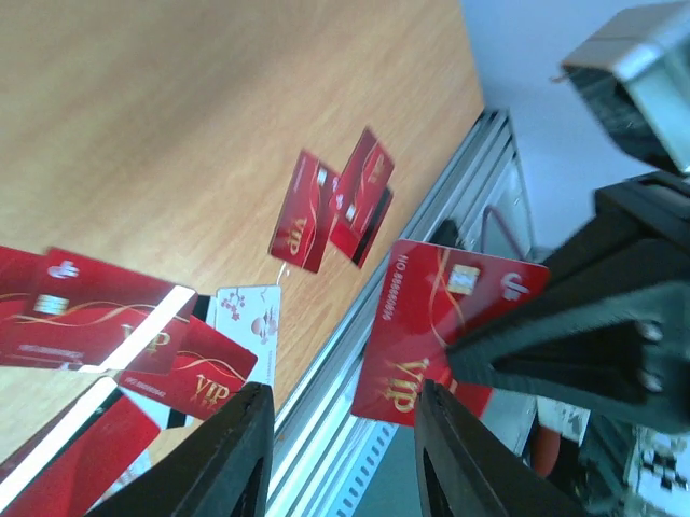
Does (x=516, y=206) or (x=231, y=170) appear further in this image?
(x=516, y=206)

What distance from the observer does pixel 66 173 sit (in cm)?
20.6

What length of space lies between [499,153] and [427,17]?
0.23m

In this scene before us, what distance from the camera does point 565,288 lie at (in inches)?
5.44

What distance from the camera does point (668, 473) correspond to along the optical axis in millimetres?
2673

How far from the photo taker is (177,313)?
0.26 m

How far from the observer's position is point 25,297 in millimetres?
199

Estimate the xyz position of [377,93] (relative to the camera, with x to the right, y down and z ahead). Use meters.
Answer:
(0.033, -0.146, 0.378)

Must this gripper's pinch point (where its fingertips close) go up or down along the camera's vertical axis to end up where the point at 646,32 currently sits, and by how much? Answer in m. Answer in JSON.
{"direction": "up", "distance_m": 0.091}

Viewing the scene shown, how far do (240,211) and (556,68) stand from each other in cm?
44.7

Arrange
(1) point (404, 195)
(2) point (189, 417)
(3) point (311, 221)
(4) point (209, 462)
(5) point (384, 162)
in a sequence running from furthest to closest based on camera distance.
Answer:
1. (1) point (404, 195)
2. (5) point (384, 162)
3. (3) point (311, 221)
4. (2) point (189, 417)
5. (4) point (209, 462)

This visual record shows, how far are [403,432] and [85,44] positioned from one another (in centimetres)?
44.2

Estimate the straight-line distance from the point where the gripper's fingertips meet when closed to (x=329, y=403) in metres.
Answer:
0.29

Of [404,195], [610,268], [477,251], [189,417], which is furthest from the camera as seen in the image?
[477,251]

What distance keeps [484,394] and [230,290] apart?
0.596ft

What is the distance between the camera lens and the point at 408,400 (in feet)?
0.56

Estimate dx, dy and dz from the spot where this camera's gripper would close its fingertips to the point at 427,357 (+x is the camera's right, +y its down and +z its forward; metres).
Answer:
(0.032, 0.005, 0.066)

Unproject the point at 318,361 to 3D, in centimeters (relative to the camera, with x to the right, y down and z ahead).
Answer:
(-2.0, 9.0, 36.0)

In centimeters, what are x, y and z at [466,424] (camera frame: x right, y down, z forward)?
(2.1, 2.9, 7.2)

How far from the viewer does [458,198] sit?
51.2 cm

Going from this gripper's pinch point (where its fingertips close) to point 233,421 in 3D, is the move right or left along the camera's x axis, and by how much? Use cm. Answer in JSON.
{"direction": "left", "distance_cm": 1.9}

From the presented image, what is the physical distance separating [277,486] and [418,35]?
1.414ft

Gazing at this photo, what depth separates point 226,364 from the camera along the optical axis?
289 millimetres

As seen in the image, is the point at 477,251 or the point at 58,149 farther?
the point at 477,251

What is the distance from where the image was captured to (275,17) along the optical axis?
0.941 ft

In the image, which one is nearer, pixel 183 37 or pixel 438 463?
pixel 438 463

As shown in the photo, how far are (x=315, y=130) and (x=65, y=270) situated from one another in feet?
0.65
